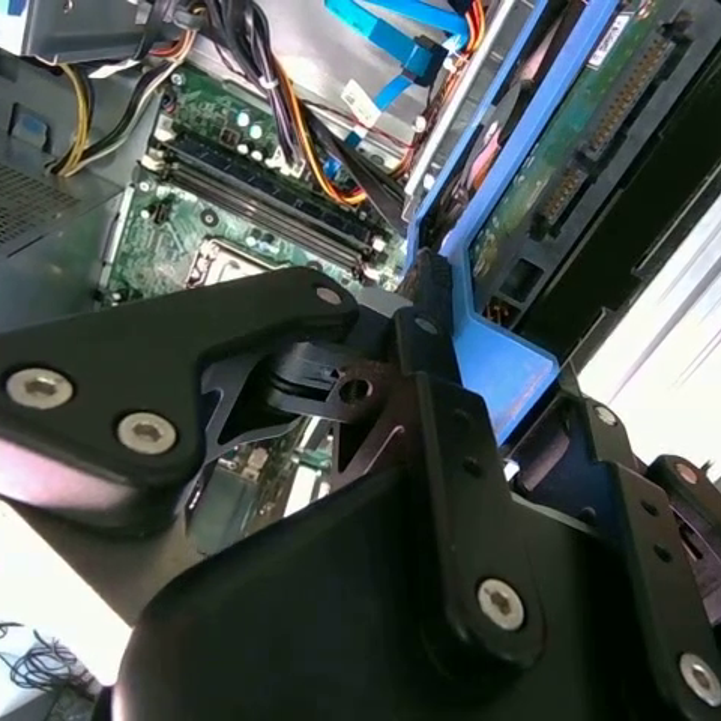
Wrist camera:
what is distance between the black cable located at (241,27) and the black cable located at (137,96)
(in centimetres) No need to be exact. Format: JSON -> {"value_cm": 12}
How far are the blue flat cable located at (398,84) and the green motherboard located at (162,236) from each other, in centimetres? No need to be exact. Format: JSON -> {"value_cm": 20}
